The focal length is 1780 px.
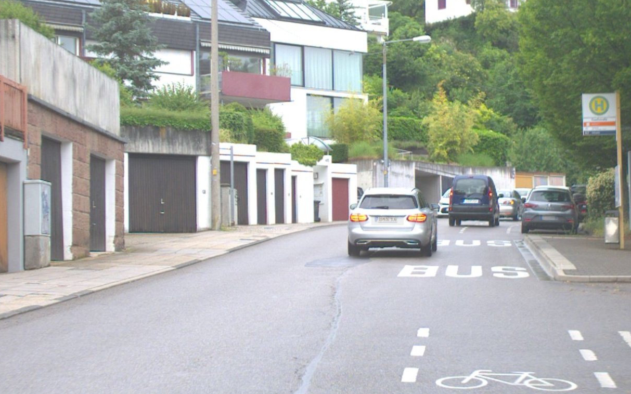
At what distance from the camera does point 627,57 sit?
124ft

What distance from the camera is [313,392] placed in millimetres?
12426

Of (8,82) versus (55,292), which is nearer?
(55,292)

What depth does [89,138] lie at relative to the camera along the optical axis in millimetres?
35484

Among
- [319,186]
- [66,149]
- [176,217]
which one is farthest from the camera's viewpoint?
[319,186]

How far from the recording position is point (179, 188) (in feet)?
175

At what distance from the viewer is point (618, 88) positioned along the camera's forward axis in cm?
4273

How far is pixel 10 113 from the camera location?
98.0 feet

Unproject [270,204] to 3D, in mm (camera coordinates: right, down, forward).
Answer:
(-1608, 271, 63994)

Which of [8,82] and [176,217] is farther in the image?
[176,217]

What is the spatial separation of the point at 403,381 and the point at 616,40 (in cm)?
2511

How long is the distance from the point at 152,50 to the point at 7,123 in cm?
4820

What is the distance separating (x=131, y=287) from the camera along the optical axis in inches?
1065

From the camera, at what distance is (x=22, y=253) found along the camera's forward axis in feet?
103

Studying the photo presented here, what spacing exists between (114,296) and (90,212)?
11.0 meters

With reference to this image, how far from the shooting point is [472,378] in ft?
44.9

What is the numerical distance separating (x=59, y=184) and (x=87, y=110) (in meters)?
4.19

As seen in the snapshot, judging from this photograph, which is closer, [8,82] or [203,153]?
[8,82]

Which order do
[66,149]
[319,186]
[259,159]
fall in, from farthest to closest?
[319,186]
[259,159]
[66,149]

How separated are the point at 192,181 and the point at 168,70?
24.2m

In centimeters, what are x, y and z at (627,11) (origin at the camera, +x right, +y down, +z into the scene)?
(651, -384, 3716)

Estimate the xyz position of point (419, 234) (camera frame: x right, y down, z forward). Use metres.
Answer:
(2.14, 0.77, 36.58)

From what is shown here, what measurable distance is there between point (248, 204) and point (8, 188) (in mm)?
28979
